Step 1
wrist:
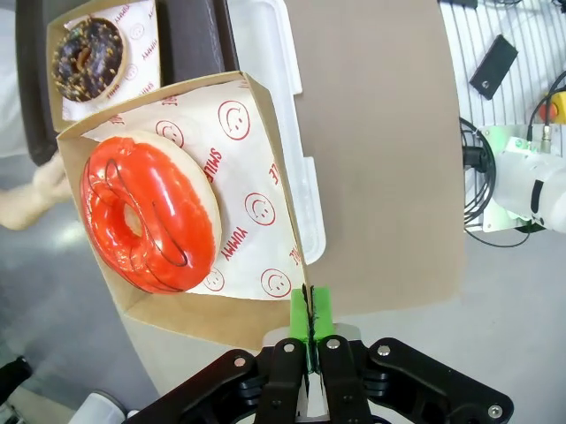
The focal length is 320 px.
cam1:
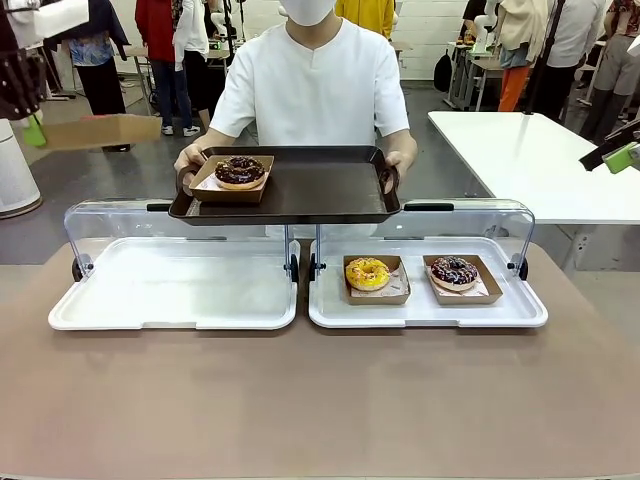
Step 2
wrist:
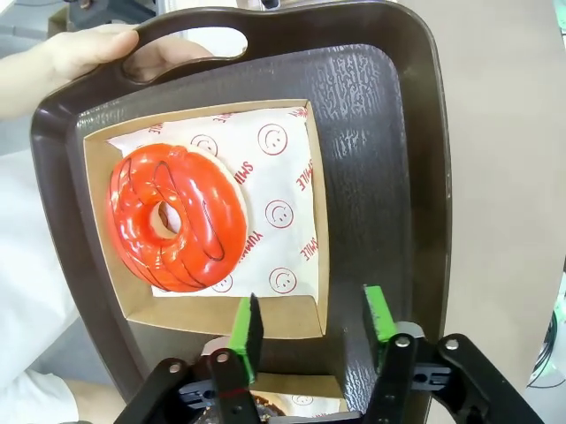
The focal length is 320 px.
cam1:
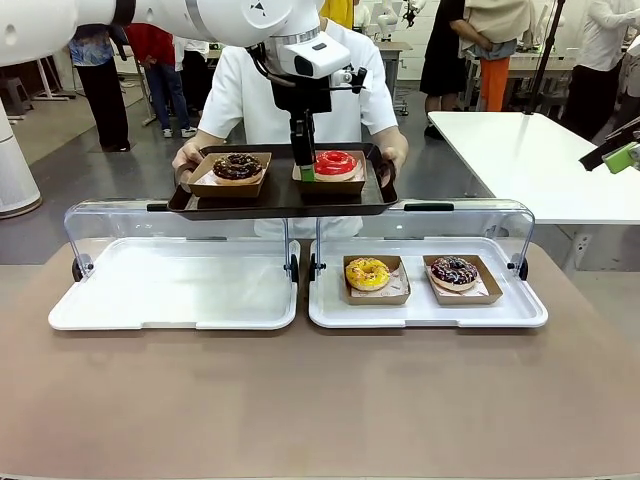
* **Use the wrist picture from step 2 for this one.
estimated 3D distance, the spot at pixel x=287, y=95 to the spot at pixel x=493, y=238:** 397 mm
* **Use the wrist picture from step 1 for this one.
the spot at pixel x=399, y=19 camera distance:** 430 mm
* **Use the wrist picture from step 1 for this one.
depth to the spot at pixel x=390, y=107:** 483 mm
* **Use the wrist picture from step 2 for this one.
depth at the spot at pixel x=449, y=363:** 87 mm
